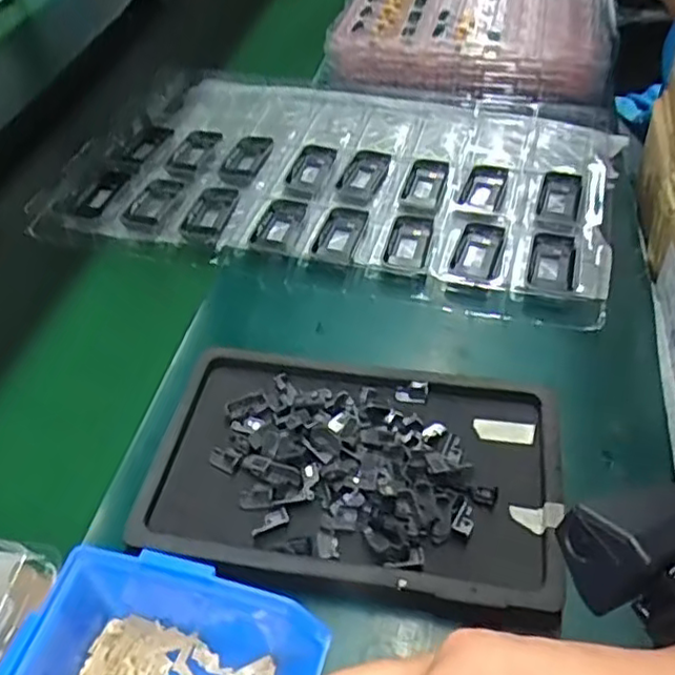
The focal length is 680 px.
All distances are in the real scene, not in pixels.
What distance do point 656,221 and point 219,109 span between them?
1.486 ft

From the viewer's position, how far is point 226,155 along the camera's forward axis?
0.675 meters

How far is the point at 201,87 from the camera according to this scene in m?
0.762

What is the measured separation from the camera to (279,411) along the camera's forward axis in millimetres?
452

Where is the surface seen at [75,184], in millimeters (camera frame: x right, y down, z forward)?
(-256, -149, 663)

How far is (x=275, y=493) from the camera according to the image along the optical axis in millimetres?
409

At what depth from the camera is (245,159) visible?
0.667 m

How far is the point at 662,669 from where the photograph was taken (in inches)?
7.32

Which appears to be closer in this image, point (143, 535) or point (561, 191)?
point (143, 535)

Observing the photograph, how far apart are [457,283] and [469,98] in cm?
27.5

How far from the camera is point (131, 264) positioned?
1.932 ft

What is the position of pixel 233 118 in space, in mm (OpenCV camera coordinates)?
(-110, -233, 722)

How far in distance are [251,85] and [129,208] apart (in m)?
0.217

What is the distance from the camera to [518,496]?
0.410 m

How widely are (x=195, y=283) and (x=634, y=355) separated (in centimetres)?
35.0

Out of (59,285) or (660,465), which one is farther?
(59,285)

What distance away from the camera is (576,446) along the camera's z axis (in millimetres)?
434

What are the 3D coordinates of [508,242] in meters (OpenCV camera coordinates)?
(0.144, -0.080, 0.574)

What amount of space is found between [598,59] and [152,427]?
59.2 cm

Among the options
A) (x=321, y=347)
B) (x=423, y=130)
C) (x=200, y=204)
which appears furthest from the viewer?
(x=423, y=130)

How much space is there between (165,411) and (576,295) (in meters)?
0.320

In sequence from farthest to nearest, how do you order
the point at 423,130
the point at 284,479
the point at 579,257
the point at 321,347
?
the point at 423,130
the point at 579,257
the point at 321,347
the point at 284,479

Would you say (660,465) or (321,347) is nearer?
(660,465)
